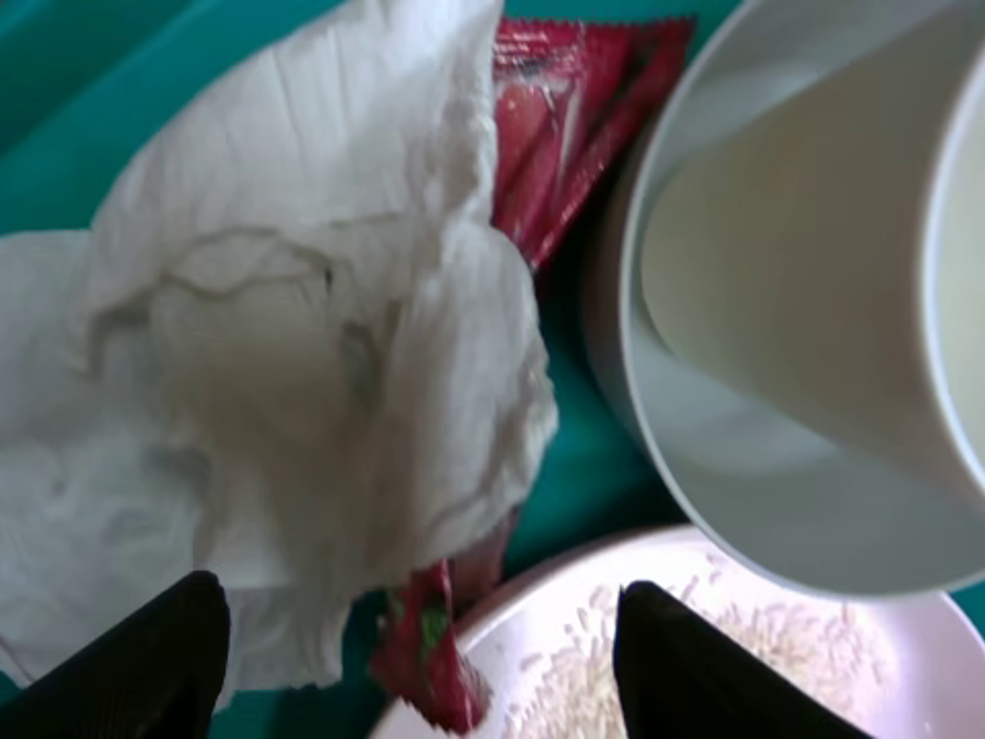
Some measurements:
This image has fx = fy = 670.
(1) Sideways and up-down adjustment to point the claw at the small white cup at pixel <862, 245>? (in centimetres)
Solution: right 5.1 cm, then up 5.2 cm
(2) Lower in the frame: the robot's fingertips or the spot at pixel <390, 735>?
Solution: the spot at pixel <390, 735>
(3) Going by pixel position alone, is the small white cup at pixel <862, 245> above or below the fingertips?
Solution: above
